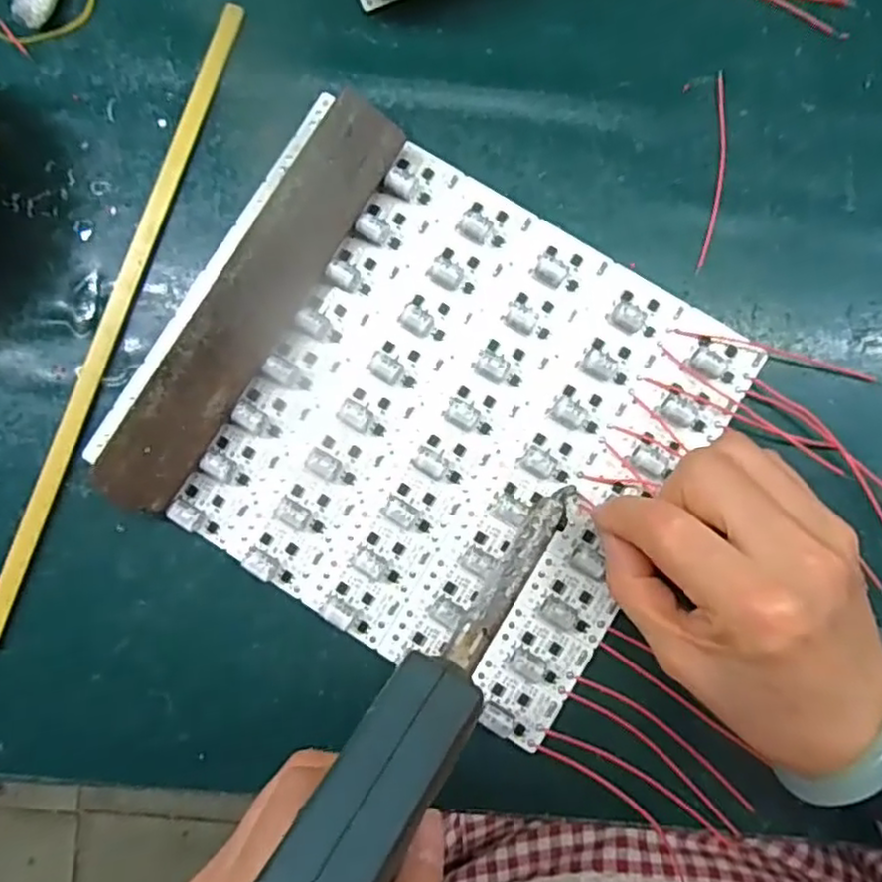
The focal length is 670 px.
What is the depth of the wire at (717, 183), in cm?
30.9
